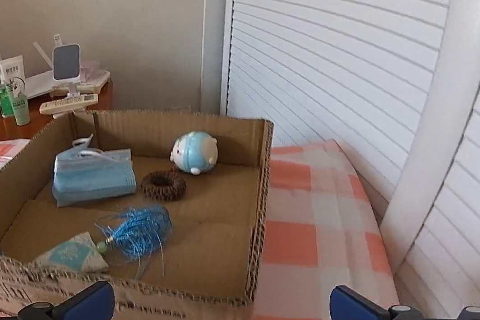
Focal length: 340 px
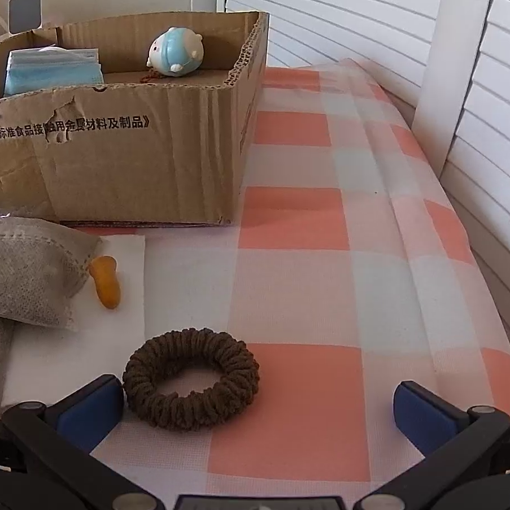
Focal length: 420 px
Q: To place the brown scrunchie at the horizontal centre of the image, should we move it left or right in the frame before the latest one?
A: right
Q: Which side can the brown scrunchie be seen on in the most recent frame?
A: left
